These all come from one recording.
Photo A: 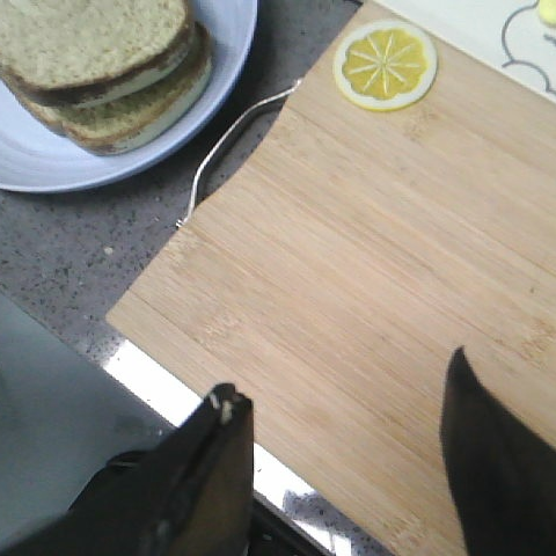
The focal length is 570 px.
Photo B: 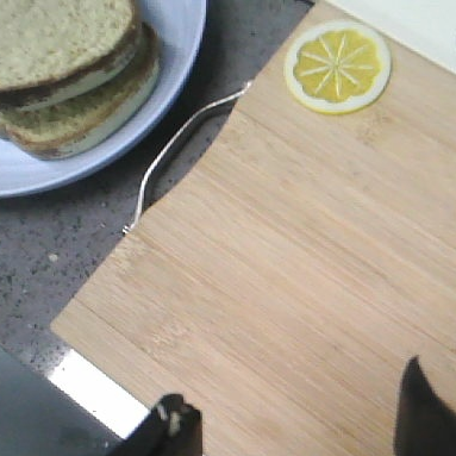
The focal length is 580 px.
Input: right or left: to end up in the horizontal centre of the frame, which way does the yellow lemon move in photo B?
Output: Left.
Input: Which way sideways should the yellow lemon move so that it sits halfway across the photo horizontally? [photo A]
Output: Left.
